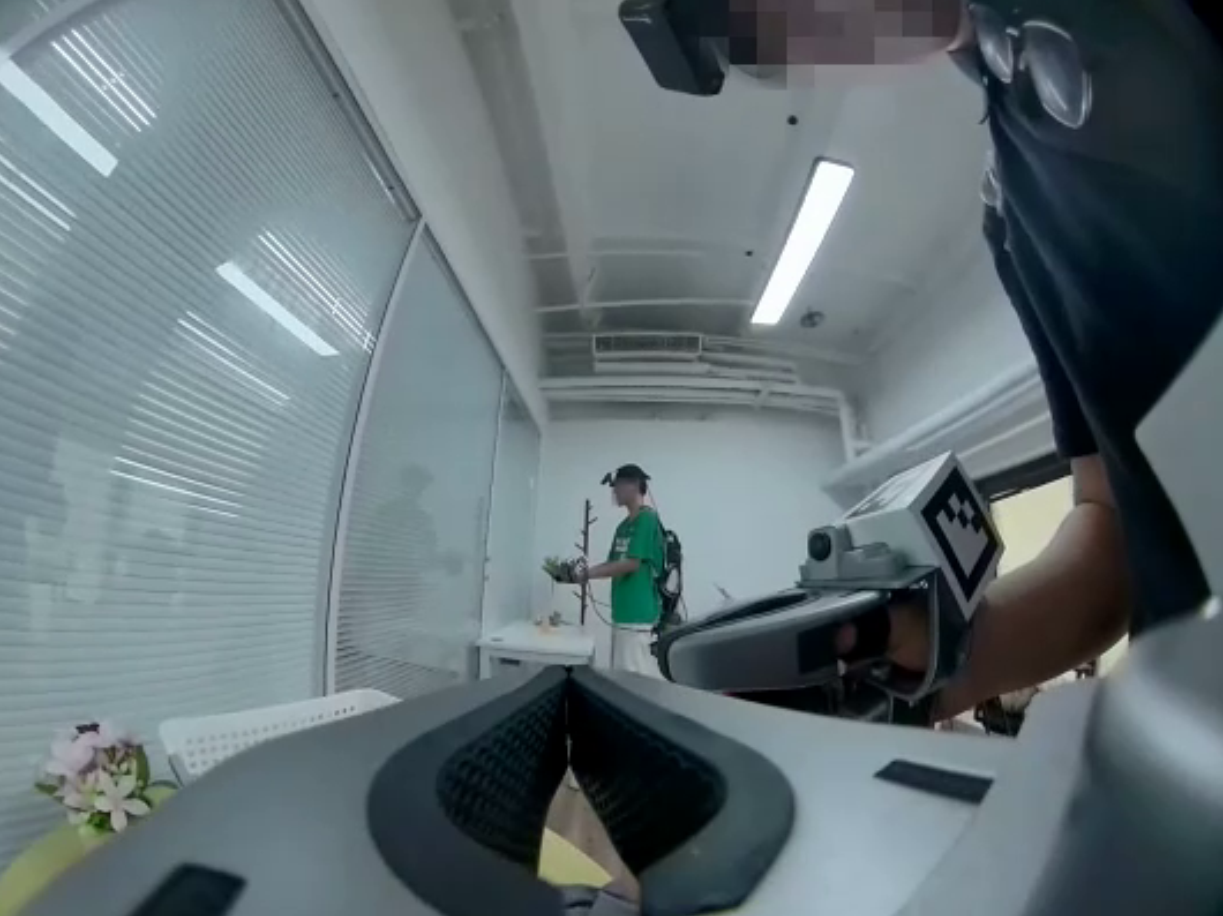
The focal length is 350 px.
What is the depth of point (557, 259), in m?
2.345
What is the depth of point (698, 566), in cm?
280.4
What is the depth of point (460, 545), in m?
1.527
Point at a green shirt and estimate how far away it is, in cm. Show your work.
Location: (640, 536)
Edges: (636, 515), (636, 624)
Apparent span = 624 − 515 = 109 px
True span ≈ 59.2 cm
Depth = focal length × true span ÷ apparent span = 350 × 59.2 ÷ 109 = 190.1 cm
